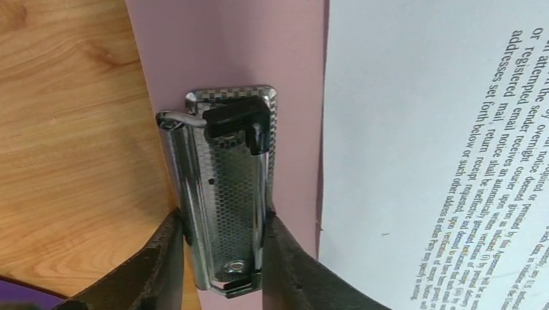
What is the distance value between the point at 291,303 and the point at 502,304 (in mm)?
166

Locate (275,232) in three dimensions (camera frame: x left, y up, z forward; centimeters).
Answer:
(0.0, -2.2, 12.1)

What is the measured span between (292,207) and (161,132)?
0.05 m

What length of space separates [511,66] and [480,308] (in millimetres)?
138

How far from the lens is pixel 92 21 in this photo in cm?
9.0

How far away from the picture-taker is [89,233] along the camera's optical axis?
5.82 inches

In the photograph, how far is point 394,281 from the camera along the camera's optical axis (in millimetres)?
184

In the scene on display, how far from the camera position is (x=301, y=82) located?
4.15 inches

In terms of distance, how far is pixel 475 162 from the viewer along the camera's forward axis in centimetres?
13.3

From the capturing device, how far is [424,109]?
0.381 feet

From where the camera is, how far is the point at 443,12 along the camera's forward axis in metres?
0.10

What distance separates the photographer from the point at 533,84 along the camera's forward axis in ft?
0.37

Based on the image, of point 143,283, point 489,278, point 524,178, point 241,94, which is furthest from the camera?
point 489,278

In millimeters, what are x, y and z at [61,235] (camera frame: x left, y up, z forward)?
(77, -29, 148)

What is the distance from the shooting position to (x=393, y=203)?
0.14m

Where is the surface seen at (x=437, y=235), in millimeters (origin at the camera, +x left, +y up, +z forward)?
(-58, -29, 161)

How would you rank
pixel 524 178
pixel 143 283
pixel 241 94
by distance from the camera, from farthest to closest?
pixel 524 178
pixel 241 94
pixel 143 283

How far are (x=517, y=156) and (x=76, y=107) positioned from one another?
4.89 inches

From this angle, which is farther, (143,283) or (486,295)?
(486,295)

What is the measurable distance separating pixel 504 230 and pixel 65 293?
17.8 centimetres

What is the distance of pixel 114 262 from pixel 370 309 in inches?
4.76

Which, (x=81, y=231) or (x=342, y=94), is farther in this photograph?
(x=81, y=231)

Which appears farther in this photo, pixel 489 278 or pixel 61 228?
pixel 489 278
